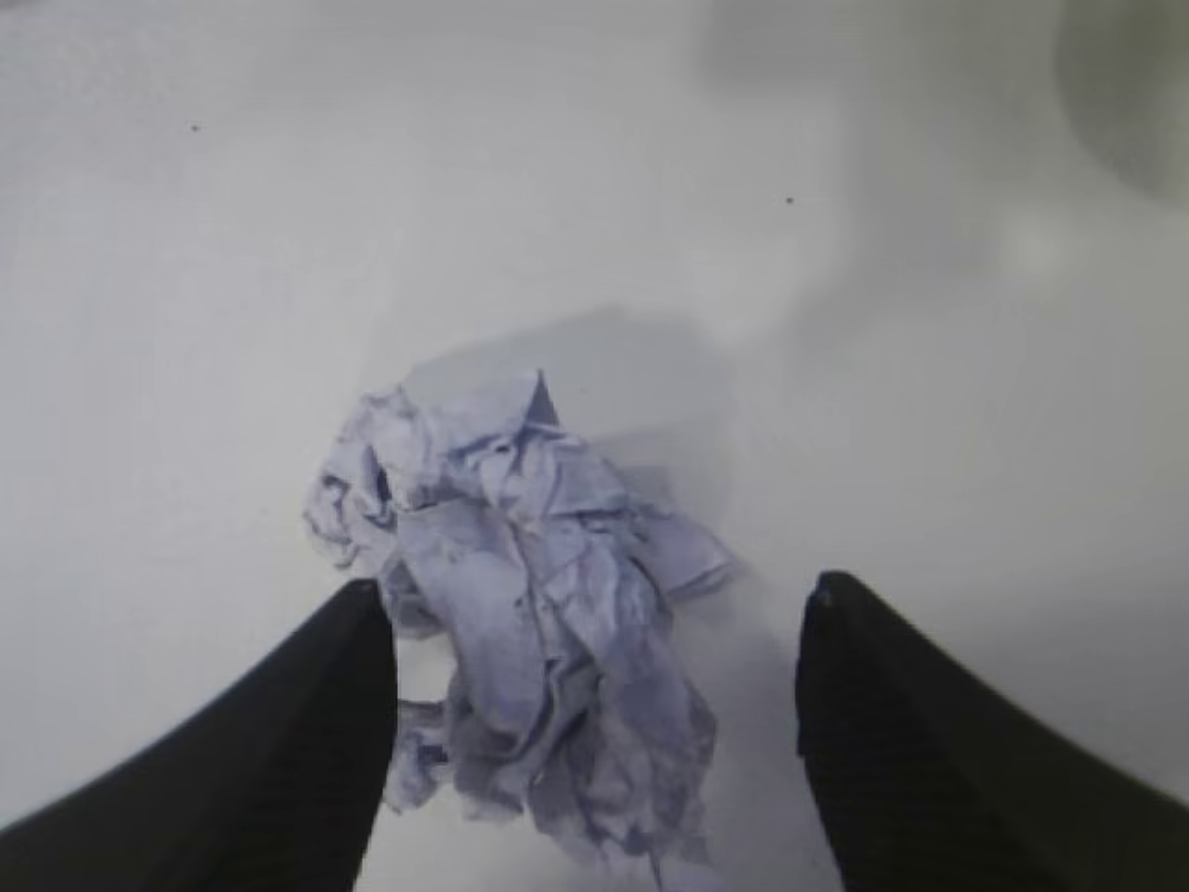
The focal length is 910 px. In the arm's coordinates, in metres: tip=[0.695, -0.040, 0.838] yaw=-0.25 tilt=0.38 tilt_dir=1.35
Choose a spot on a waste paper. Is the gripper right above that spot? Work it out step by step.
Waste paper: pixel (524, 623)
Going straight down, the gripper lands at: (589, 602)
Offset right in the image ≈ -0.009 m
Offset up in the image ≈ -0.002 m
Image right, in the arm's axes = (cos(yaw), sin(yaw)) = (cos(-0.25), sin(-0.25)) = (0.969, -0.247)
Image up, in the arm's axes = (-sin(yaw), cos(yaw)) = (0.247, 0.969)
Move = offset right × image right + offset up × image up = -0.009 × (0.969, -0.247) + (-0.002) × (0.247, 0.969) = (-0.009, 0.000) m
Goal = tip + move = (0.695, -0.040) + (-0.009, 0.000) = (0.686, -0.040) m
Length of the move = √((-0.009)² + 0.000²) = 0.009 m
Lined up (within 0.02 m)? 0.009 < 0.02, so yes
